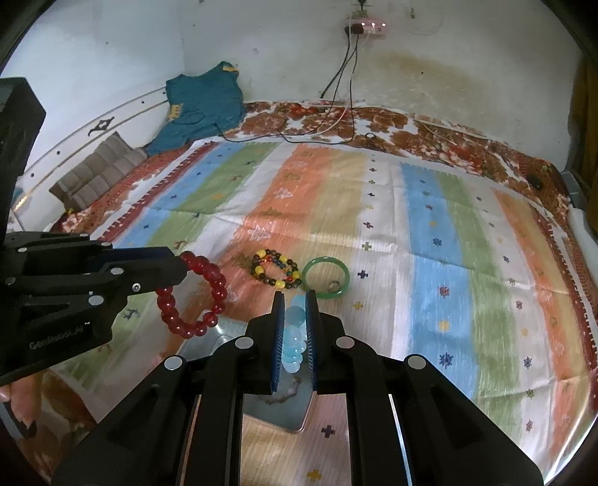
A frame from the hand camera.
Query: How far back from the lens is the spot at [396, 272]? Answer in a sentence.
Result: The distance between the lens and the spot at [396, 272] is 13.4 inches.
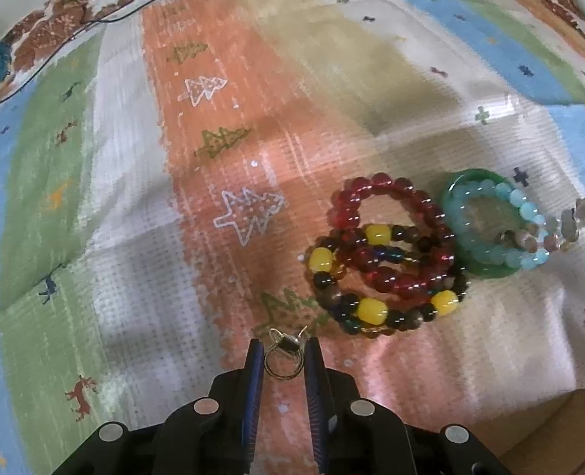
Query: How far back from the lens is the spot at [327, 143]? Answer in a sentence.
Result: The distance between the lens and the spot at [327, 143] is 7.8 inches.
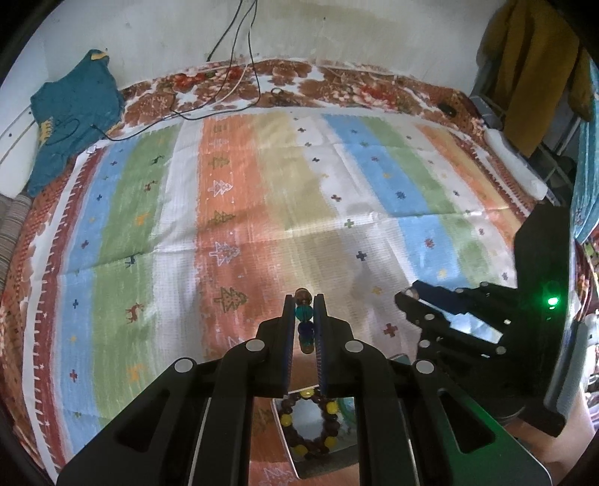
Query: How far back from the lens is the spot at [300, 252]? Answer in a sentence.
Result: The distance between the lens and the spot at [300, 252] is 12.7 inches.
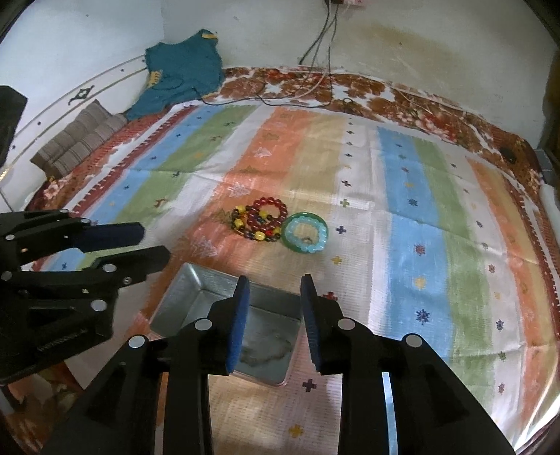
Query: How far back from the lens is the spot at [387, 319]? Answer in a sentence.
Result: The distance between the lens and the spot at [387, 319] is 9.7 inches.
